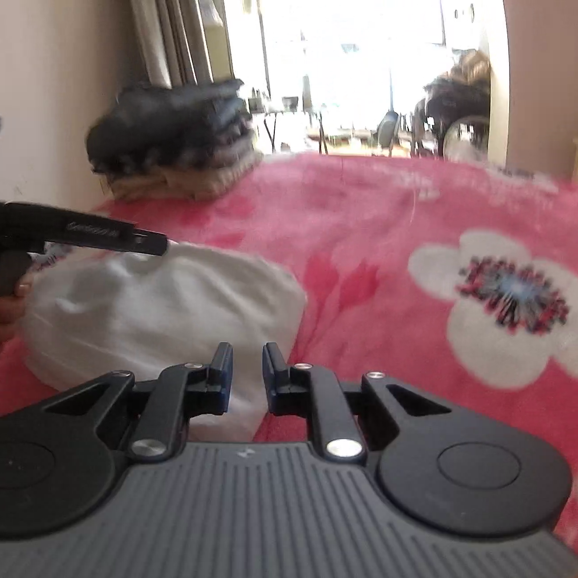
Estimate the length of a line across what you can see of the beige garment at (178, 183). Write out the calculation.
Actual size ≈ 25.3 cm
Edges: (113, 195), (247, 171)
Size in the image = √((247 − 113)² + (195 − 171)²) = 136 px
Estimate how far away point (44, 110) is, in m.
1.043
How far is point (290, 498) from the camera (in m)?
0.044
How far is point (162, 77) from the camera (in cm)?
135.1
